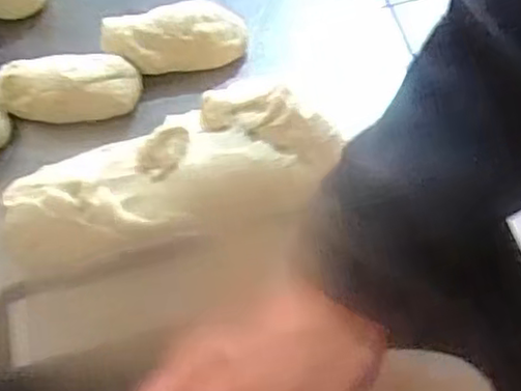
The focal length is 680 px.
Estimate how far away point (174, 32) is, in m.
0.543
